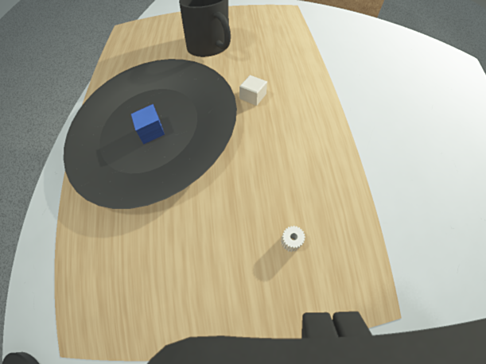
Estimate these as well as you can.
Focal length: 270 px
The plate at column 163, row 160 - up or down from the gripper axis in the wrist image? up
Please give the horizontal and the vertical move that line up the jaws with the cube at column 253, row 90. Use inches. Roughly is fine. left 2 in and up 7 in
Q: lateral offset of the plate from the end effector's fingertips. Use inches. Roughly is fine. left 7 in
In the left-right direction, how far is the cube at column 147, row 124 from the fingers? Use inches. Roughly is fine. left 7 in
Does the end effector have to travel left to line up with the mug? yes
